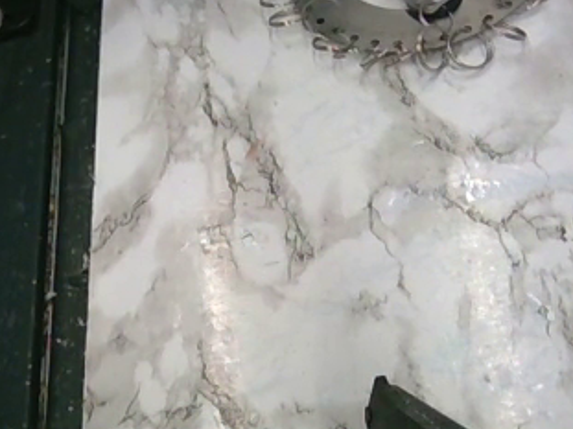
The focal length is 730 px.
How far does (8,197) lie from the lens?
16.04 inches

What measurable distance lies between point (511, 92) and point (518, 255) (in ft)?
0.279

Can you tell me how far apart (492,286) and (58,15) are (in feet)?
1.039

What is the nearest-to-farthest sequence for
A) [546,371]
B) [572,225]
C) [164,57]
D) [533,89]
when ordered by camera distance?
[546,371]
[572,225]
[533,89]
[164,57]

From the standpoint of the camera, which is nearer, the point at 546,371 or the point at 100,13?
the point at 546,371

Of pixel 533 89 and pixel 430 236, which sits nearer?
pixel 430 236

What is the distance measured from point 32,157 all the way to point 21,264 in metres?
0.068

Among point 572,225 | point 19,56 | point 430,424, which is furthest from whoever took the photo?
point 19,56

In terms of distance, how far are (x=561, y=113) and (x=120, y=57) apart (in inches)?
9.53

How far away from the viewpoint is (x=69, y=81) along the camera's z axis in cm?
44.2

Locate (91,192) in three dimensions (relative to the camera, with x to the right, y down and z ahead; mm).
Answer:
(-108, -12, 398)

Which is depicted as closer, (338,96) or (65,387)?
(65,387)

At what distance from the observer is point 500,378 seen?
1.011 feet

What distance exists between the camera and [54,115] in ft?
1.418

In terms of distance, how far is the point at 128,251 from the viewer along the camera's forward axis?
14.72 inches

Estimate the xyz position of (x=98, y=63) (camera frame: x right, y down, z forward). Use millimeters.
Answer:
(-114, -91, 442)

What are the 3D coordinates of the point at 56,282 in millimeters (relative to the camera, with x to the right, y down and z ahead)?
(-124, 36, 377)

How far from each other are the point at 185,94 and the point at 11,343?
167mm

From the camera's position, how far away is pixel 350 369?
0.322 meters

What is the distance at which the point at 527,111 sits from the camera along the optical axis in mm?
364

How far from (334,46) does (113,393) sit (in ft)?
0.708

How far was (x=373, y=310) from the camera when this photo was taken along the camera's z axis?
0.333 m

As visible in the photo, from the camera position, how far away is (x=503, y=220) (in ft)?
1.118
